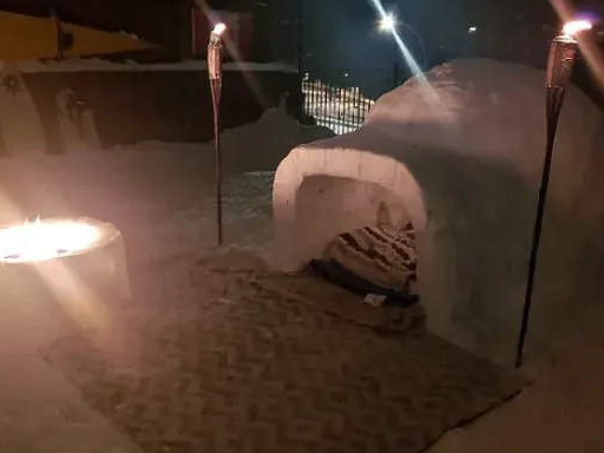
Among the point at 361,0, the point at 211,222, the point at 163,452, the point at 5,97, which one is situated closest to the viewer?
the point at 163,452

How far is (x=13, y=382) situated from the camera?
4.16 metres

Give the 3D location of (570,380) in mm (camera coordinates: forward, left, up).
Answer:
(4366, -1875, -1075)

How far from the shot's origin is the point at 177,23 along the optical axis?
11.4 m

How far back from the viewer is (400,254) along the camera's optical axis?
5627 mm

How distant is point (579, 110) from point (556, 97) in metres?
1.84

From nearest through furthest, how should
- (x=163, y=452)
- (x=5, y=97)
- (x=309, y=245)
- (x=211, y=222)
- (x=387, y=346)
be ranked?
(x=163, y=452)
(x=387, y=346)
(x=309, y=245)
(x=211, y=222)
(x=5, y=97)

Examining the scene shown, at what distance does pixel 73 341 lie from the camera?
468 centimetres

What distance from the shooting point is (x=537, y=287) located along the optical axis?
5.06 meters

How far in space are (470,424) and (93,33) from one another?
29.7 feet

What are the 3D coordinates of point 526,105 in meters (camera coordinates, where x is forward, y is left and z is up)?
(5.39, -1.95, 1.05)

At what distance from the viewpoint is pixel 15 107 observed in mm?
9518

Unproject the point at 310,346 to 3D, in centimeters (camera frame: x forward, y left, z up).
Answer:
(472, -7, -91)

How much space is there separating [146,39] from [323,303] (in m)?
7.59

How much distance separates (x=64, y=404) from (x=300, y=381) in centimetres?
153

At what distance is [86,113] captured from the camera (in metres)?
10.4

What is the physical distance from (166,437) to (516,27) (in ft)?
61.7

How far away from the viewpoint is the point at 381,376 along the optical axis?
4328mm

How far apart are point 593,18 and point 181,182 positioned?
12.0 m

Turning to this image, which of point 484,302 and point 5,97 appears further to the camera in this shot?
point 5,97

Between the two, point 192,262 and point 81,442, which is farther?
point 192,262

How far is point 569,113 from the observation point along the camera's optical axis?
5.57 metres

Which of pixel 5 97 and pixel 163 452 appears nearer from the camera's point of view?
pixel 163 452
